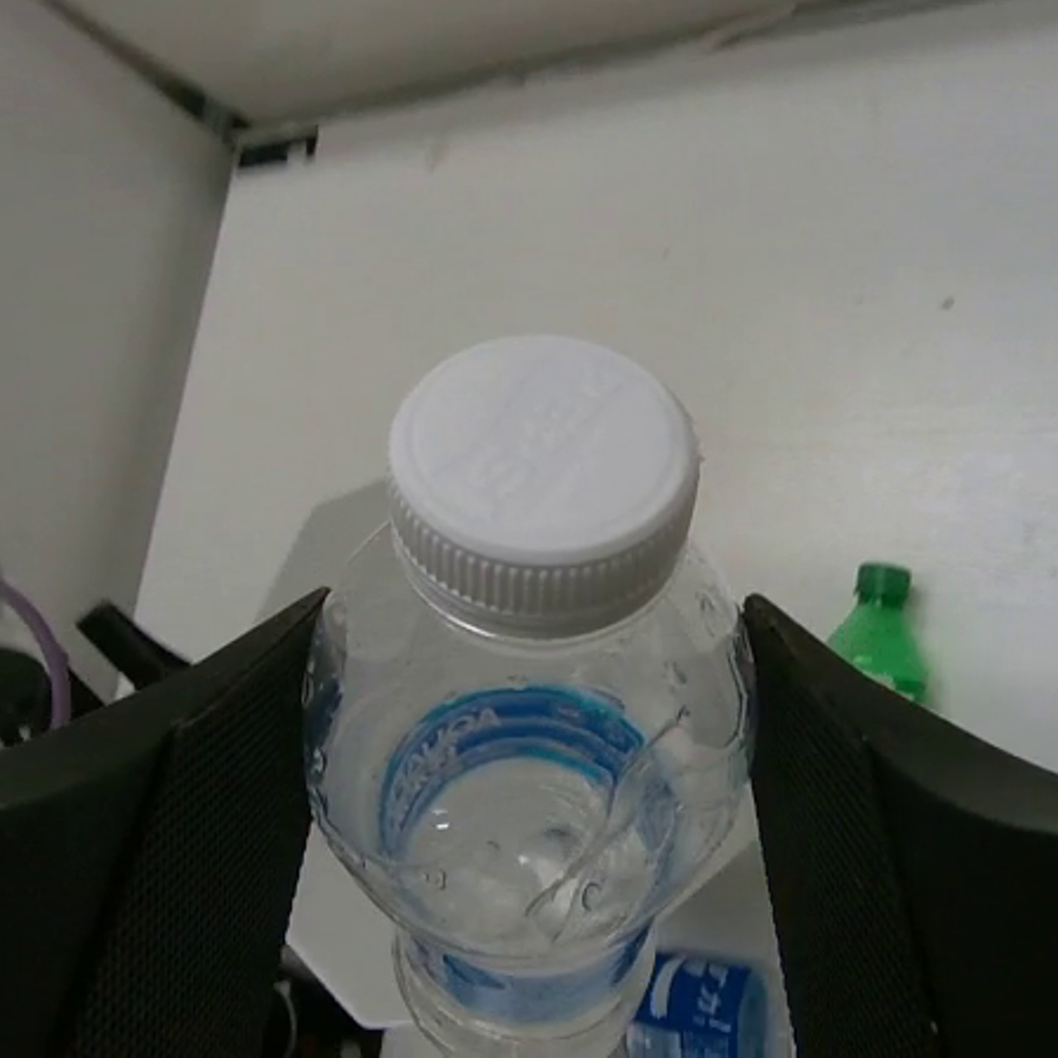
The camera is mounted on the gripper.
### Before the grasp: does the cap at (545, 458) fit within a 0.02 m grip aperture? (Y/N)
N

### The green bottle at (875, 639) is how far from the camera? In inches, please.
20.1 in

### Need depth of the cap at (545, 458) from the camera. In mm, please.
108 mm

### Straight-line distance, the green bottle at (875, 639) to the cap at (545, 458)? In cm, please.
44.3 cm

